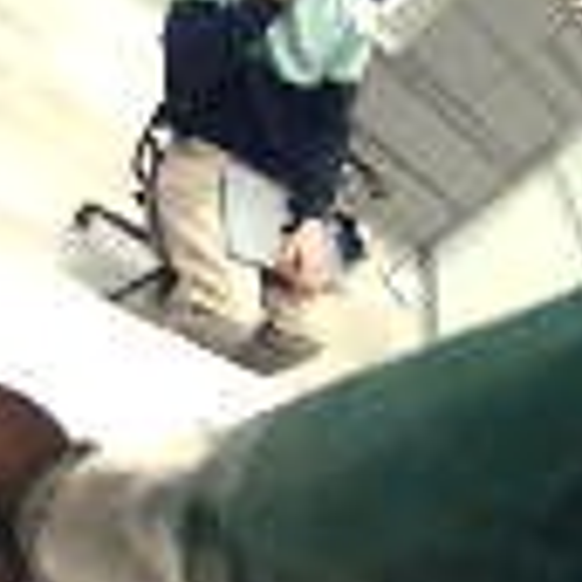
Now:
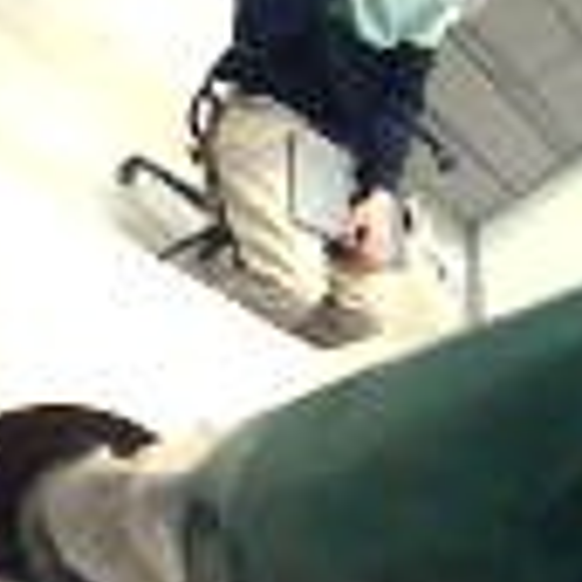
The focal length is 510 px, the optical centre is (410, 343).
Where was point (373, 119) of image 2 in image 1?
[302, 153]
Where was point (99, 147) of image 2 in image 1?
[53, 196]
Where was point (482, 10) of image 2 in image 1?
[416, 37]
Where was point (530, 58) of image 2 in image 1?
[465, 79]
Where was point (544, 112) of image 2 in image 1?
[483, 131]
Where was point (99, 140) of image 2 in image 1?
[53, 189]
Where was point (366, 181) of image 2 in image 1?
[297, 212]
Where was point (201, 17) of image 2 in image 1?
[147, 65]
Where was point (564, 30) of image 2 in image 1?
[496, 50]
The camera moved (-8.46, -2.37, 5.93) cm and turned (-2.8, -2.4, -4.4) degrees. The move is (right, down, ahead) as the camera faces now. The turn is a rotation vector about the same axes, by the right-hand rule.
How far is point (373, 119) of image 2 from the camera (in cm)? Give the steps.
In image 1: (302, 153)
Lens distortion: too large to triangulate
Depth by eye ≈ 101.5 cm
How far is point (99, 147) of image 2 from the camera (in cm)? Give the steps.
In image 1: (53, 196)
Lens distortion: too large to triangulate
Depth by eye ≈ 126.0 cm
